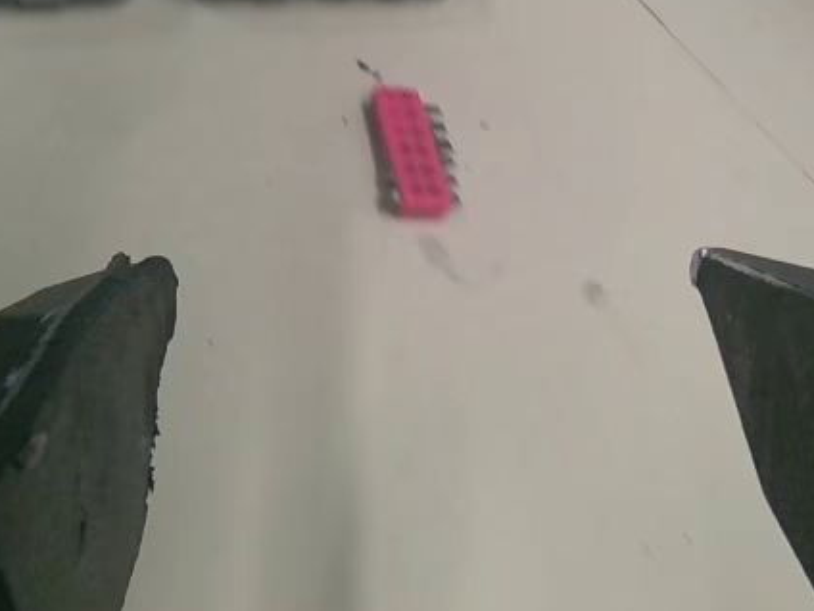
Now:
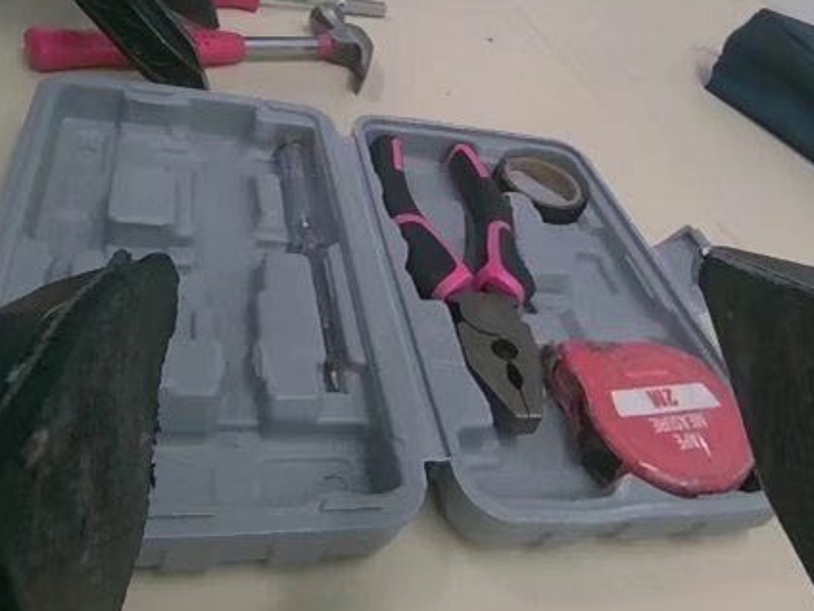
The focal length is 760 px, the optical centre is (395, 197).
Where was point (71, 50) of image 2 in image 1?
out of view
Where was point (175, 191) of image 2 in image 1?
out of view
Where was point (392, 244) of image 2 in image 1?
out of view
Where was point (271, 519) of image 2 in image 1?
out of view
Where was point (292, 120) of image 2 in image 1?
out of view
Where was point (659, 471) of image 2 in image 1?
out of view
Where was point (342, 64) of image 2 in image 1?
out of view
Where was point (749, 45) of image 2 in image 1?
out of view
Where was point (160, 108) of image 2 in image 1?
out of view
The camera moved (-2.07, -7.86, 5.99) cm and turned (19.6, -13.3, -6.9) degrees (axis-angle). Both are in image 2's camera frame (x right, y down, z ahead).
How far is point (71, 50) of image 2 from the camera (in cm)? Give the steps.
Match in image 1: out of view, so can't triangulate
Estimated depth ≈ 34.3 cm
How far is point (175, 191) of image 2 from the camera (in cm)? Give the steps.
Match in image 1: out of view, so can't triangulate
Estimated depth ≈ 26.8 cm
